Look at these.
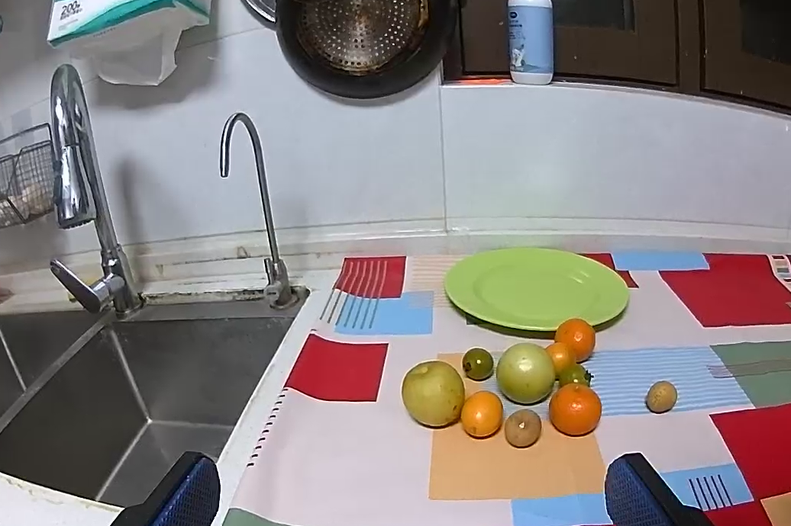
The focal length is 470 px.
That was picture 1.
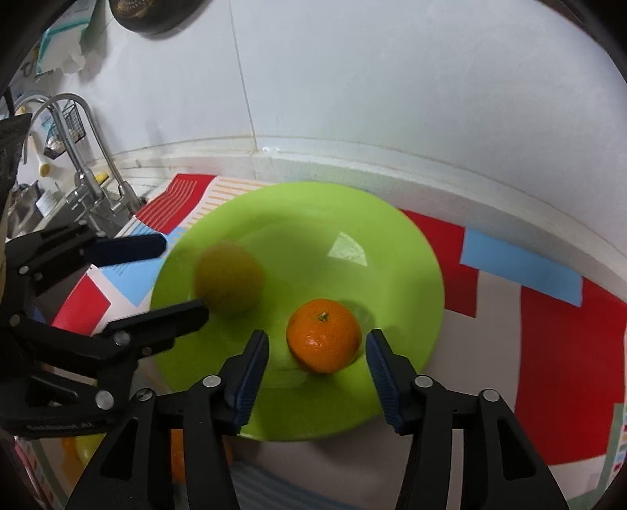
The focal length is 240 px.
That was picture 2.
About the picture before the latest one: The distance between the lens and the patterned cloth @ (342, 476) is 0.324 m.
